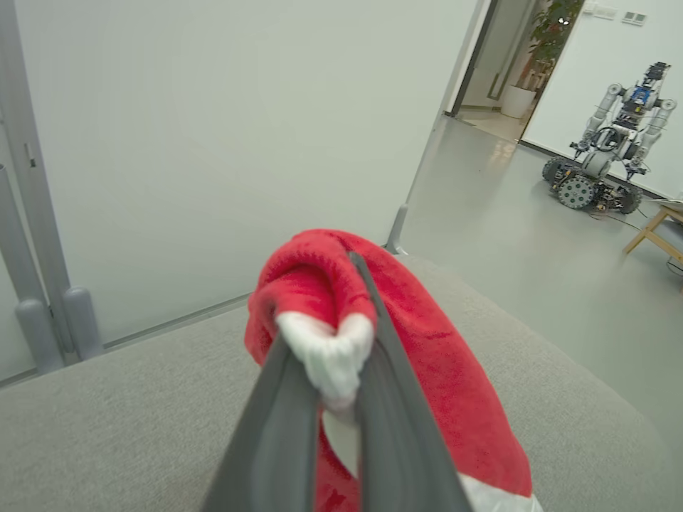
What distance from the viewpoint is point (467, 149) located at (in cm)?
328.0

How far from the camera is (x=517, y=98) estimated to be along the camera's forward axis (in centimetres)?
450.9

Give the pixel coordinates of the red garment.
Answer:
[440,370]

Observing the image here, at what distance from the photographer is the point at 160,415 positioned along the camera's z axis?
324 millimetres

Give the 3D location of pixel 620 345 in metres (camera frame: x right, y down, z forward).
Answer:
(1.090, 0.352, 1.376)

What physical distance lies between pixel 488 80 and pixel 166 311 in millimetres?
4741

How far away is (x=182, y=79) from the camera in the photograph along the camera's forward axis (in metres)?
0.513

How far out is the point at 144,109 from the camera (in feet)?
1.641

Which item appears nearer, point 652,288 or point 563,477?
point 563,477

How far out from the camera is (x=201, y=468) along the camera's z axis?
0.962 ft

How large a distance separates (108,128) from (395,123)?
26.45 inches

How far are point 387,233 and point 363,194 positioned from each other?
26.7cm

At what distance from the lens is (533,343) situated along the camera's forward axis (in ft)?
1.823

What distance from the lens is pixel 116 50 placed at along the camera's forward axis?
1.431 feet

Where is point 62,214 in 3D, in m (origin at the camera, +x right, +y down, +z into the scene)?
(-0.430, -0.064, 0.504)

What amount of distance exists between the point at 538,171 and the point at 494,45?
181.7cm

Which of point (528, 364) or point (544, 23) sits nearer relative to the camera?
point (528, 364)

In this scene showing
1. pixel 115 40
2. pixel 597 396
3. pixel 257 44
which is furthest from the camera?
pixel 257 44
